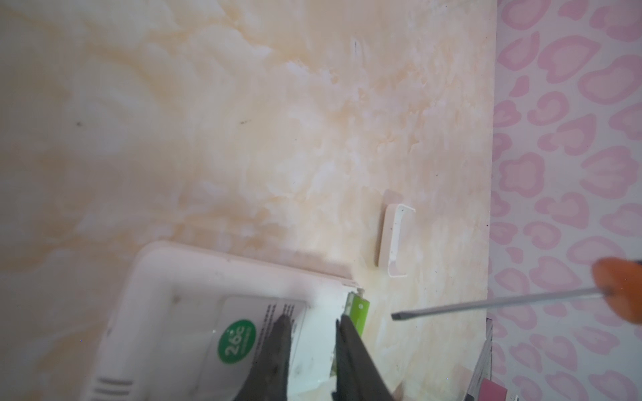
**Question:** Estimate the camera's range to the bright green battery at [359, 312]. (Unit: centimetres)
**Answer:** 13.8 centimeters.

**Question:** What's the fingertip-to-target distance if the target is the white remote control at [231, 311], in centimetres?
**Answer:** 3.4 centimeters.

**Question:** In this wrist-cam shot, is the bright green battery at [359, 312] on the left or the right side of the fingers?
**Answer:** Right.

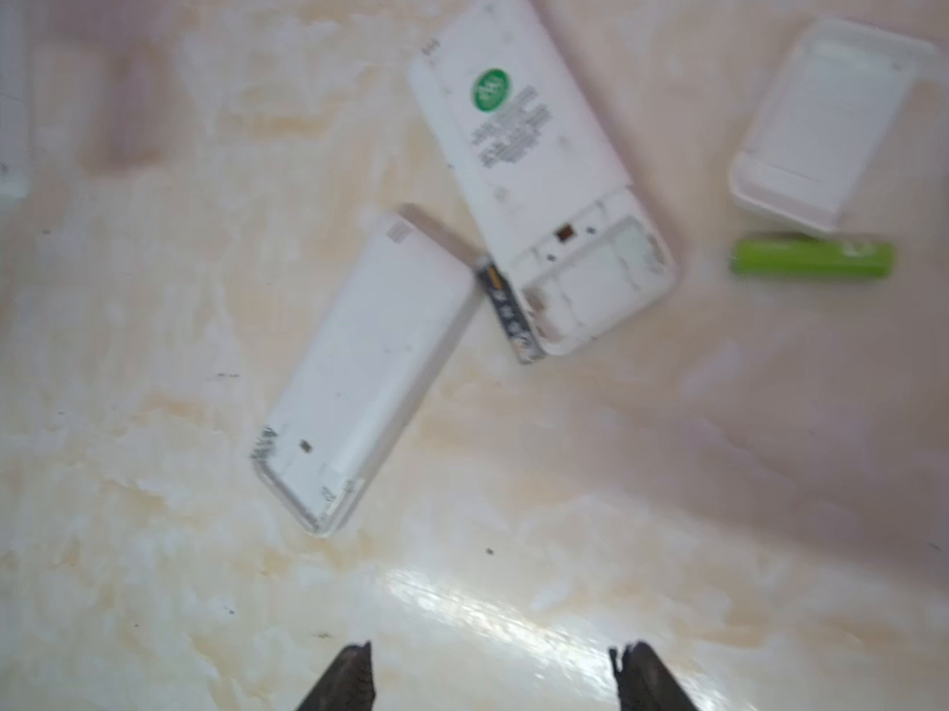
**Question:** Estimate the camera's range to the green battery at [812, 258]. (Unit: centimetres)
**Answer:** 14.8 centimeters.

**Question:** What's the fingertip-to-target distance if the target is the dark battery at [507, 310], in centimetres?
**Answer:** 12.1 centimeters.

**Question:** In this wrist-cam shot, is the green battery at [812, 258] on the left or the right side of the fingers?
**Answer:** Right.

